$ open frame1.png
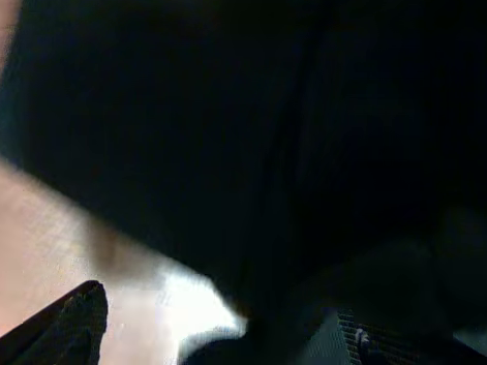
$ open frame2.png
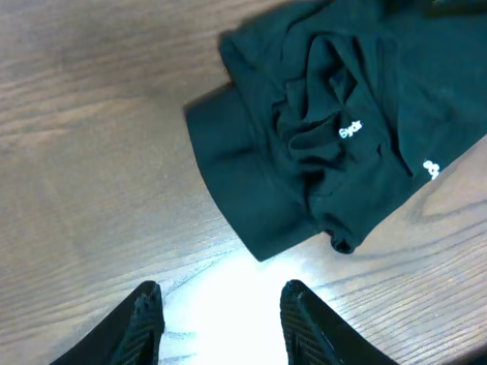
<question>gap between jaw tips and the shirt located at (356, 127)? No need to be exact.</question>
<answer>Something like 0.28 metres.</answer>
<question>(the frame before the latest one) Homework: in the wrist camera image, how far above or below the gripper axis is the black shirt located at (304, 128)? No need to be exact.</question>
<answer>A correction of 0.04 metres up.</answer>
